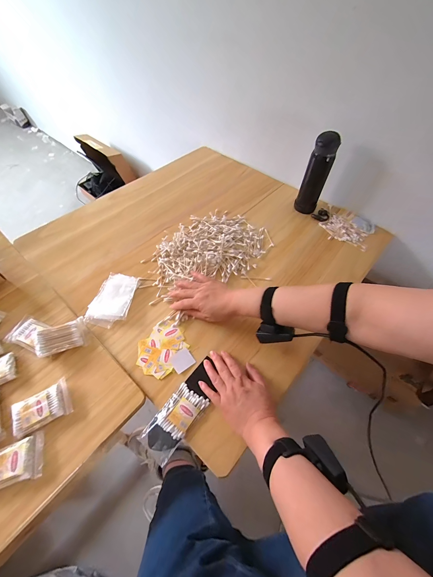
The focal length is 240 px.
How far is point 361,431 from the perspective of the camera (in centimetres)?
90.0

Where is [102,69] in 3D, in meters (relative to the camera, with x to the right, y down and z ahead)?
(-0.596, -1.145, 1.261)

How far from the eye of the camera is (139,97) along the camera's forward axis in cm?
128.4

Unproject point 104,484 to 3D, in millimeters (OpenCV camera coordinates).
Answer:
(-363, 636, 782)

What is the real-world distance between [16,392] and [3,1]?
1.91m

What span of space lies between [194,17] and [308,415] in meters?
1.44

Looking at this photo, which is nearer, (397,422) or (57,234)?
(57,234)

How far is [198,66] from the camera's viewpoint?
89.8cm

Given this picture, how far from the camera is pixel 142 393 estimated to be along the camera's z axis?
0.45 metres

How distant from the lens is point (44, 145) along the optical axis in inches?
86.06

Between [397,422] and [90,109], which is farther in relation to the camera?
[90,109]

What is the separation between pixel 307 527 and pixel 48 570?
34.08 inches

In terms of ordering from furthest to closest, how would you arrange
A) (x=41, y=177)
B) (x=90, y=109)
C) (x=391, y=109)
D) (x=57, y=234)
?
(x=41, y=177) > (x=90, y=109) > (x=57, y=234) > (x=391, y=109)

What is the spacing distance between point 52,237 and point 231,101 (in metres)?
0.76

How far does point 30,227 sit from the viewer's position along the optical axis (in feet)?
5.05

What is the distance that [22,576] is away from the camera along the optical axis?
2.084ft

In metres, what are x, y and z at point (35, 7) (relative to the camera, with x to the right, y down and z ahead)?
(-0.853, -1.325, 1.135)

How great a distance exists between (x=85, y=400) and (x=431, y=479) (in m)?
1.07

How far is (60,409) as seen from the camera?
42.0cm

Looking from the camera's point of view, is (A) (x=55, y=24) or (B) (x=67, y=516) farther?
(A) (x=55, y=24)

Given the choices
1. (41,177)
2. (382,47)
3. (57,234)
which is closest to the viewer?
(382,47)

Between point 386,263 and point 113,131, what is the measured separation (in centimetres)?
176.5

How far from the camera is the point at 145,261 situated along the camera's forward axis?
2.140ft
